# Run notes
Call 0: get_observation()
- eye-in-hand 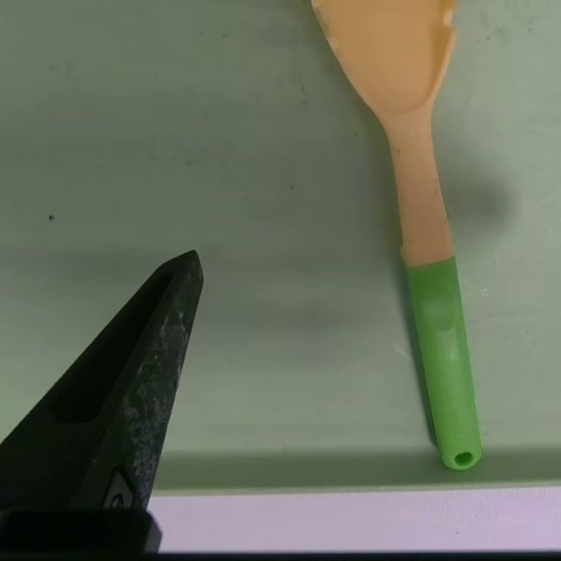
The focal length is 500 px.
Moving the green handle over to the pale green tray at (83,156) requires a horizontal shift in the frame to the left.
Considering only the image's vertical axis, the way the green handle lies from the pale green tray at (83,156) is down.
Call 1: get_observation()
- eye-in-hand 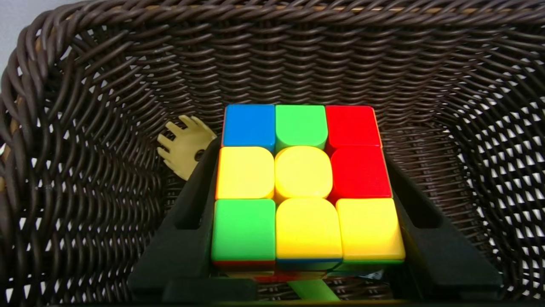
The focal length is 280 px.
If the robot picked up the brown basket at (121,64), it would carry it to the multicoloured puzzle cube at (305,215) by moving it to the right in the frame.
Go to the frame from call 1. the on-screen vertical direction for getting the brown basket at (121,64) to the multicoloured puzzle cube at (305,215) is down
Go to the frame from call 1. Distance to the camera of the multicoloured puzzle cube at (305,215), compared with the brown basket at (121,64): closer.
